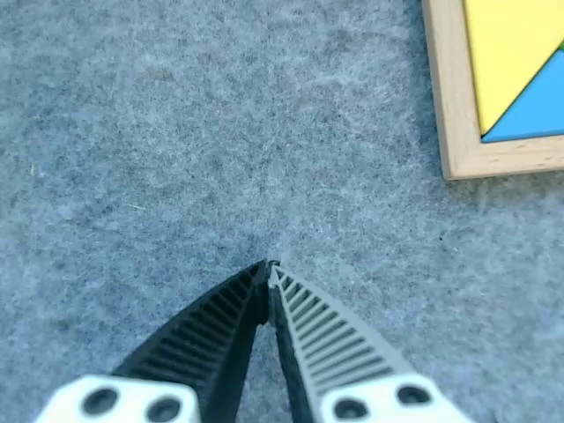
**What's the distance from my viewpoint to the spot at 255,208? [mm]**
157 millimeters.

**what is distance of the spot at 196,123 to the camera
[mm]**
159 millimeters.

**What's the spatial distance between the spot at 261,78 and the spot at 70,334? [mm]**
127 millimeters.

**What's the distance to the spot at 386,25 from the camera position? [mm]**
154 millimeters.

